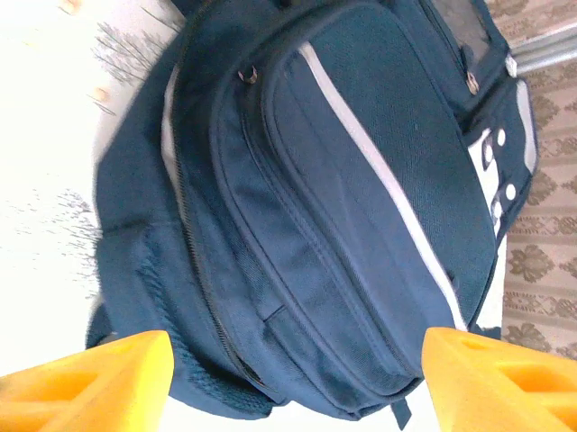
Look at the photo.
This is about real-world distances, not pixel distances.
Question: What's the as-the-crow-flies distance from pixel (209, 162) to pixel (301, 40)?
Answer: Approx. 8.2cm.

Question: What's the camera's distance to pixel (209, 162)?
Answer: Approx. 17.5cm.

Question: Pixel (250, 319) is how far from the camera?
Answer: Approx. 18.9cm.

